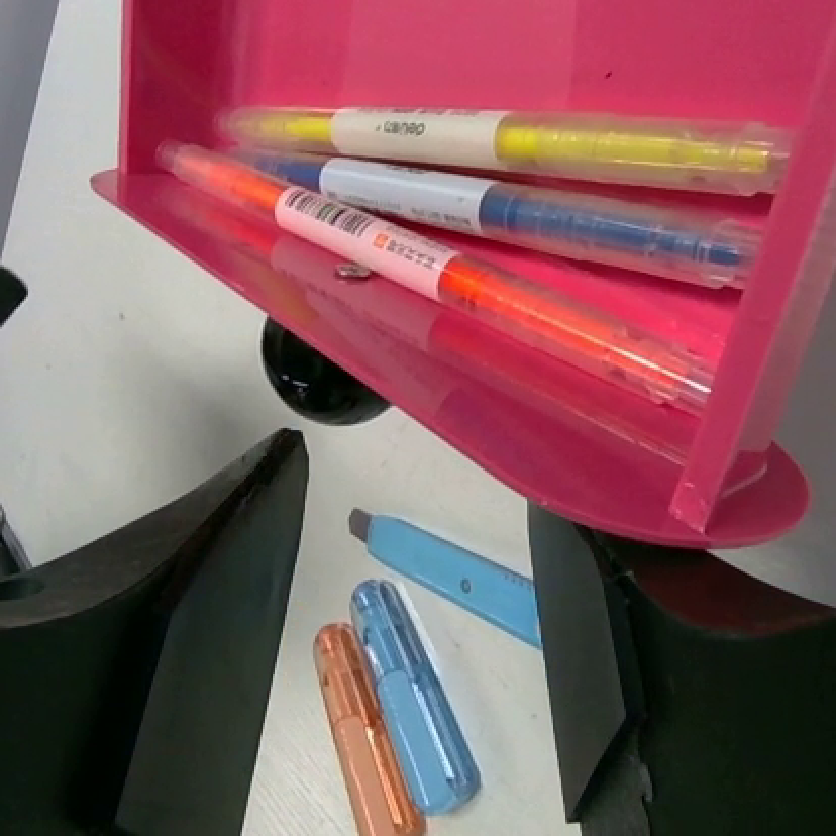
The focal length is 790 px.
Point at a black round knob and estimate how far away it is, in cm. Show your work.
Pixel: (307, 380)
Edge pixels: (261, 350), (364, 421)
Span in the image = √((364 - 261)² + (421 - 350)²) = 125 px
True span ≈ 2.4 cm
Distance = focal length × true span / span in the image = 790 × 2.4 / 125 = 15.2 cm
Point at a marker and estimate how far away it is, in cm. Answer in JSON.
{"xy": [683, 154], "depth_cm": 10.4}
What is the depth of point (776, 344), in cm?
7.9
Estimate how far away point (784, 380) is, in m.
0.09
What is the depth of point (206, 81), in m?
0.20
